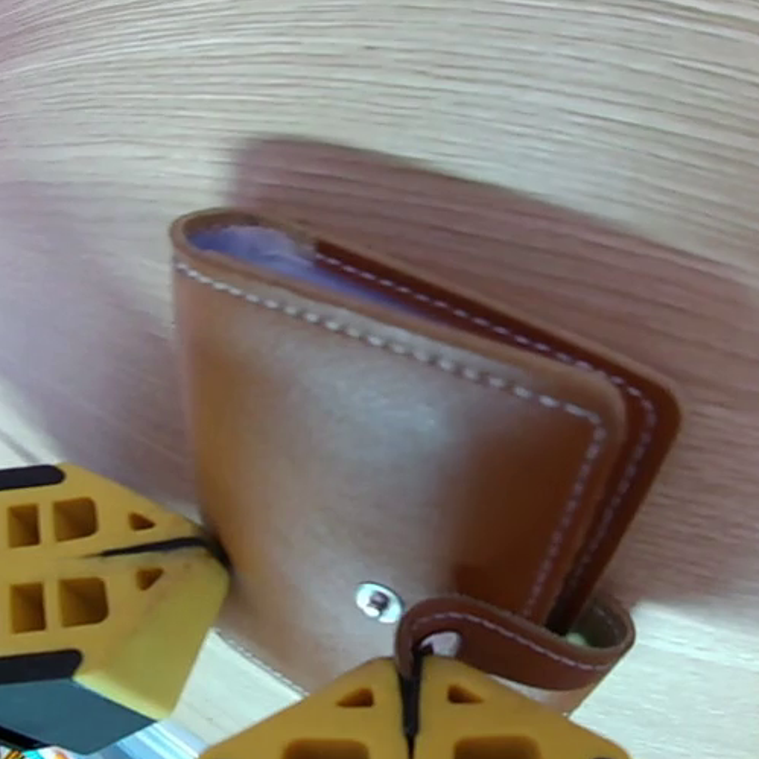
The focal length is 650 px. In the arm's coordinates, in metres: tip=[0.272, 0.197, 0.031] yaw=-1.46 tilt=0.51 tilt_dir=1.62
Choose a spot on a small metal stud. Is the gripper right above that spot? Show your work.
Small metal stud: at (379, 598)
Where the gripper would land: (485, 586)
Offset right in the picture: about -0.012 m
Offset up in the picture: about 0.007 m
Picture right, in the arm's axes = (cos(yaw), sin(yaw)) = (cos(-1.46), sin(-1.46)) = (0.111, -0.994)
Picture up, in the arm's axes = (-sin(yaw), cos(yaw)) = (0.994, 0.111)
Move = offset right * picture right + offset up * picture up = -0.012 * (0.111, -0.994) + 0.007 * (0.994, 0.111) = (0.006, 0.013) m
New position = tip + move = (0.272, 0.197) + (0.006, 0.013) = (0.278, 0.210) m
Length of the move = sqrt(0.006^2 + 0.013^2) = 0.014 m
Lined up (within 0.02 m)? 0.014 < 0.02, so yes
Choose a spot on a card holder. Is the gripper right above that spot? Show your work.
Card holder: at (384, 454)
Where the gripper would land: (485, 586)
Offset right in the picture: about -0.009 m
Offset up in the picture: about 0.037 m
Picture right, in the arm's axes = (cos(yaw), sin(yaw)) = (cos(-1.46), sin(-1.46)) = (0.111, -0.994)
Picture up, in the arm's axes = (-sin(yaw), cos(yaw)) = (0.994, 0.111)
Move = offset right * picture right + offset up * picture up = -0.009 * (0.111, -0.994) + 0.037 * (0.994, 0.111) = (0.036, 0.013) m
New position = tip + move = (0.272, 0.197) + (0.036, 0.013) = (0.308, 0.210) m
Length of the move = sqrt(0.036^2 + 0.013^2) = 0.038 m
Lined up (within 0.02 m)? 0.038 >= 0.02, so no
